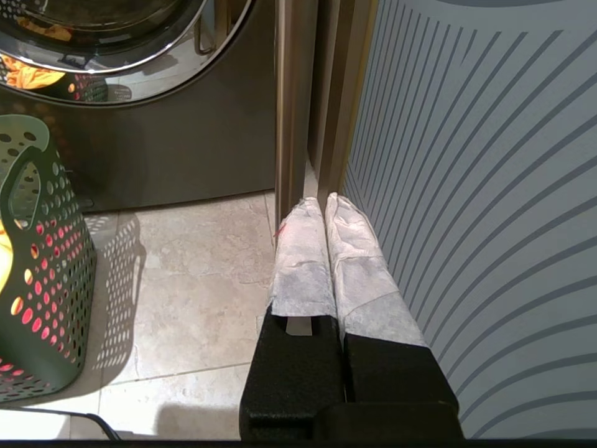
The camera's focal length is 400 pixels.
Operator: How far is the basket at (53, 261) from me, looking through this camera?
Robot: Approximately 58.5 centimeters
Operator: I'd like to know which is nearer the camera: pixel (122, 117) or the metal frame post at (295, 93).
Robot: The metal frame post at (295, 93)
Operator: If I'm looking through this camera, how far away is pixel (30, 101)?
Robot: Approximately 65.6 centimeters
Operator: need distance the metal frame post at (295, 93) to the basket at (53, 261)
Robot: Approximately 50.4 centimeters
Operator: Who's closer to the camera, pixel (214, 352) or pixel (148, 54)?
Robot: Pixel (148, 54)
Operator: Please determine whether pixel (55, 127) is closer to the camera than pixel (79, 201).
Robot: Yes
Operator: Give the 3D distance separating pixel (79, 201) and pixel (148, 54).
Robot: Approximately 39.3 centimeters
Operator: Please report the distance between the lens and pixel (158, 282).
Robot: Approximately 80.7 centimeters
